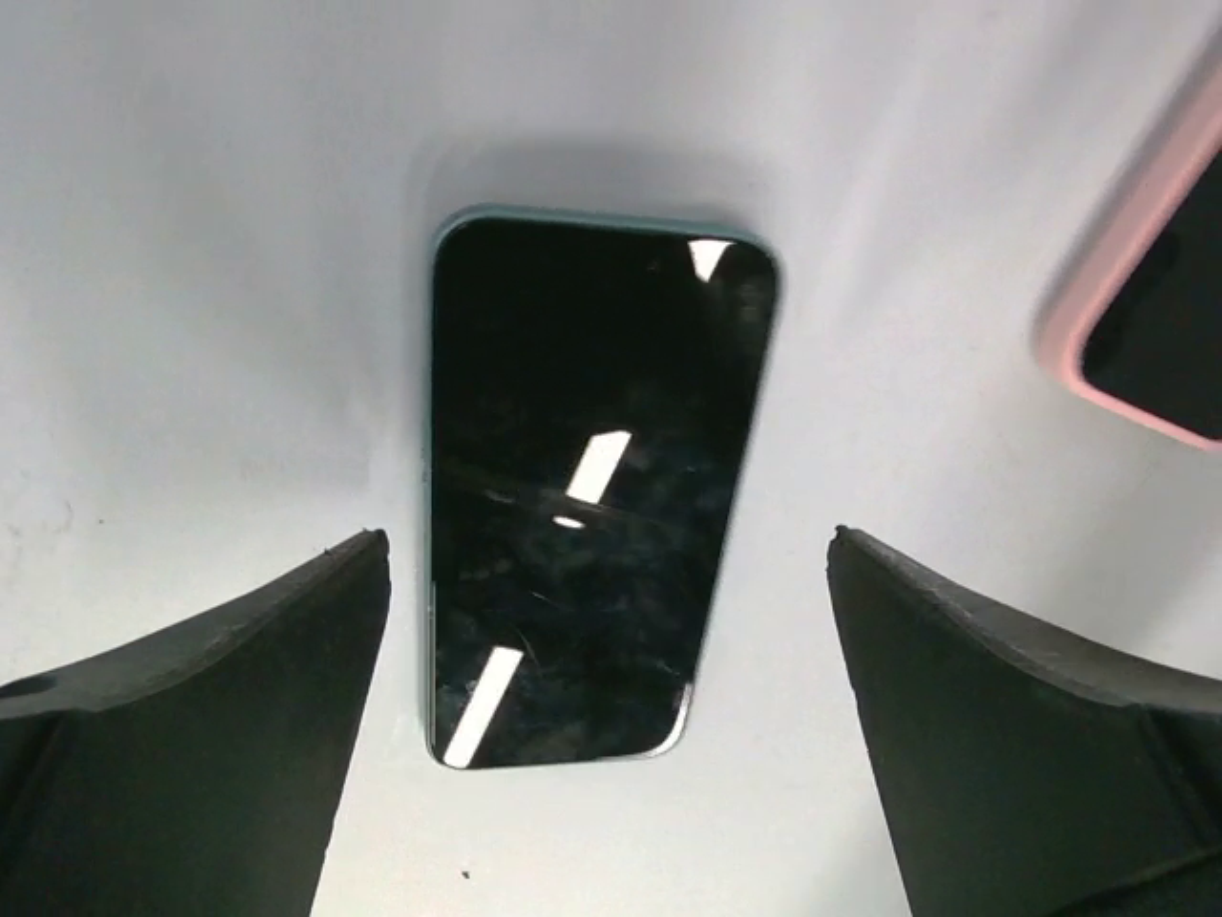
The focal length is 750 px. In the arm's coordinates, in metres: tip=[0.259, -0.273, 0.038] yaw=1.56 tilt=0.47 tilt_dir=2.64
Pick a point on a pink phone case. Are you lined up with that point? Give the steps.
Pink phone case: at (1190, 142)
Where the gripper would land: (585, 494)
Gap right in the picture ≈ 0.133 m
Gap up in the picture ≈ 0.069 m
Picture right, in the arm's axes = (cos(yaw), sin(yaw)) = (cos(1.56), sin(1.56)) = (0.011, 1.000)
Picture up, in the arm's axes = (-sin(yaw), cos(yaw)) = (-1.000, 0.011)
Move = gap right × picture right + gap up × picture up = 0.133 × (0.011, 1.000) + 0.069 × (-1.000, 0.011) = (-0.068, 0.134) m
Target = tip + move = (0.259, -0.273) + (-0.068, 0.134) = (0.191, -0.139) m
Distance to move = √((-0.068)² + 0.134²) = 0.150 m
Lined up (within 0.02 m)? 0.150 ≥ 0.02, so no
